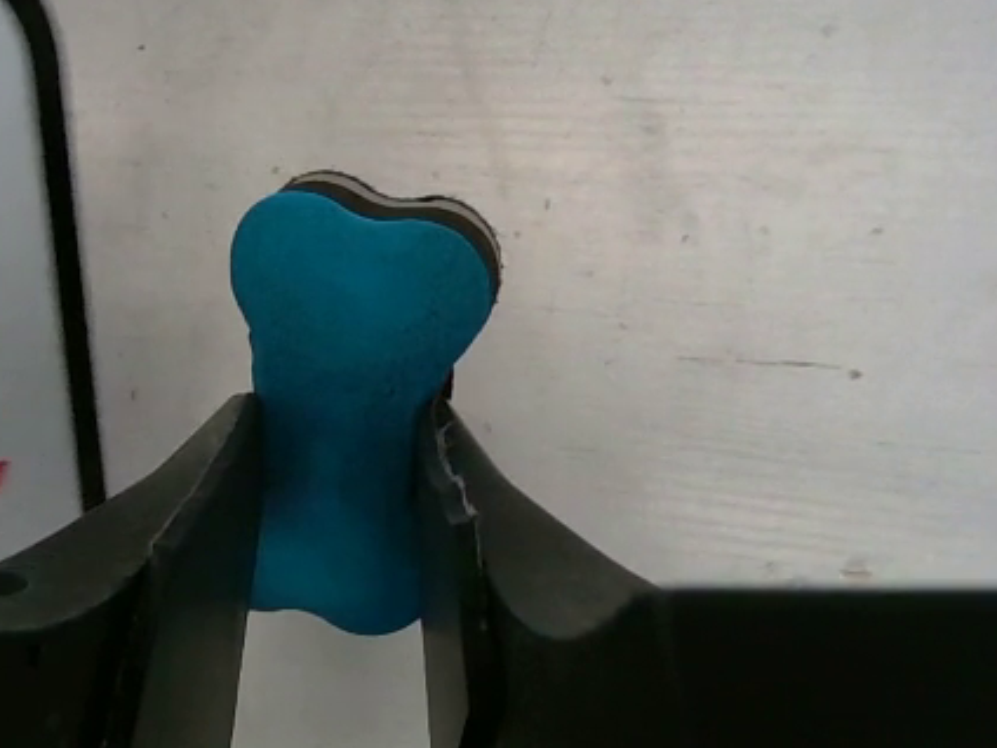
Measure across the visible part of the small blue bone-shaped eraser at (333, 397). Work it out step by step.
Actual span ≈ 6.7 cm
Edge pixels: (283, 608), (382, 196)
Span in pixels = √((382 - 283)² + (608 - 196)²) = 424 px
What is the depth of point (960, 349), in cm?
21.9
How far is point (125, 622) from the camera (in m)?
0.068
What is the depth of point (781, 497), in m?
0.227
